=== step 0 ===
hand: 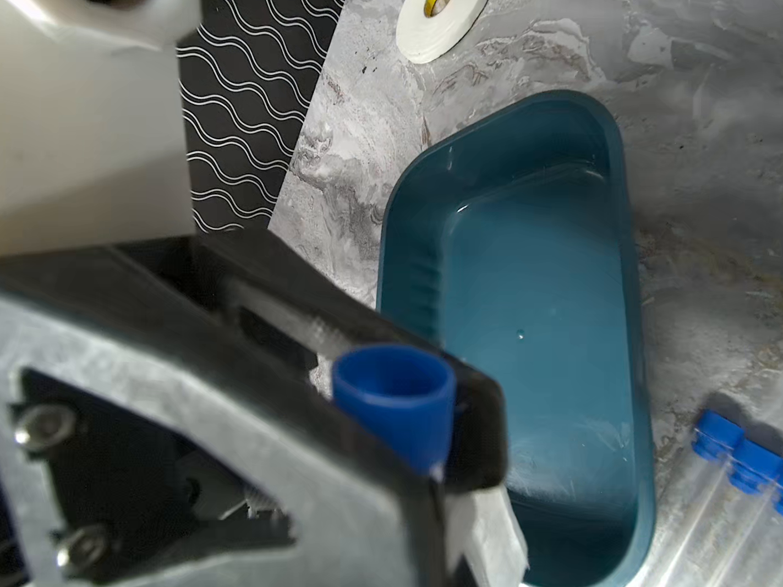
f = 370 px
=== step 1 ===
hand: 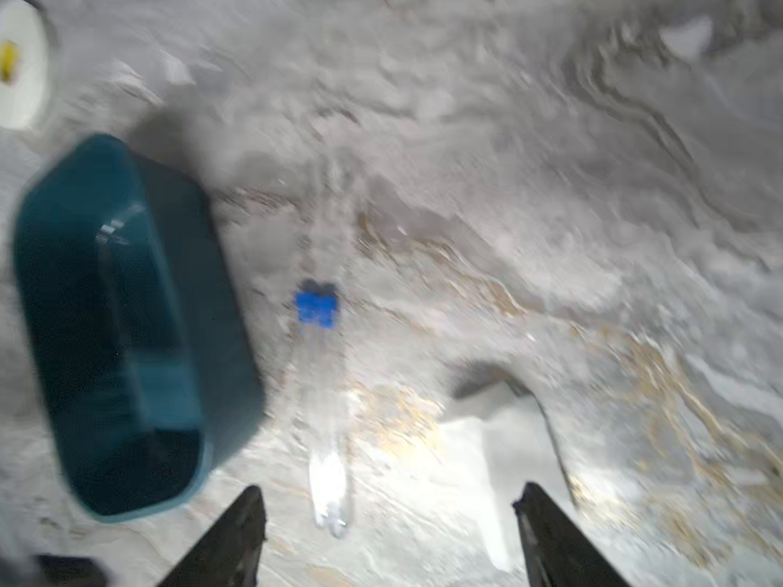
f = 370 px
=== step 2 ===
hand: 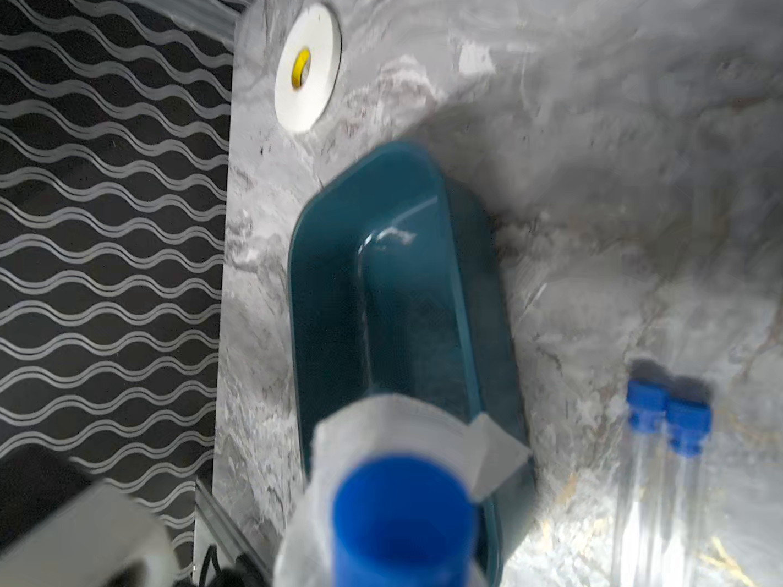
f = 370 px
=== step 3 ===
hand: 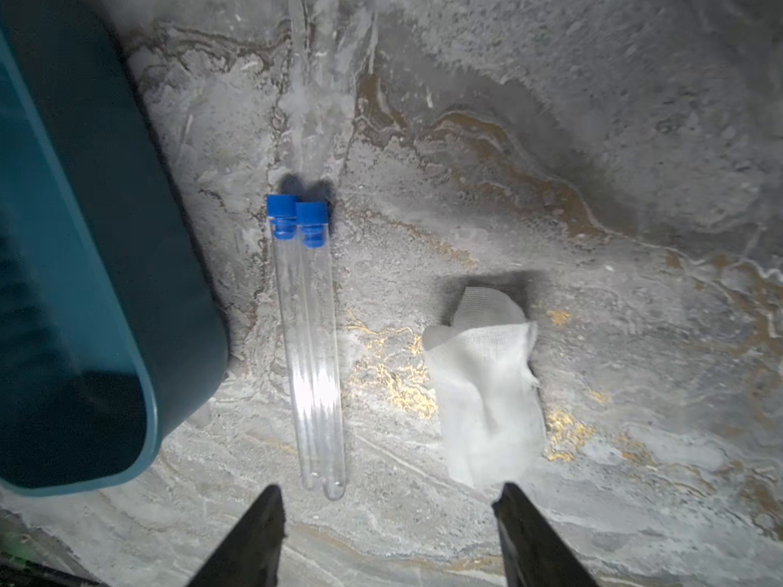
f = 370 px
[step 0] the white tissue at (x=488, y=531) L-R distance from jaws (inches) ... right 0.7
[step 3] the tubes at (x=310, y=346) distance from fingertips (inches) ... 4.7
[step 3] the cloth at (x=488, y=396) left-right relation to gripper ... right
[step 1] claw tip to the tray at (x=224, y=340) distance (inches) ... 8.3
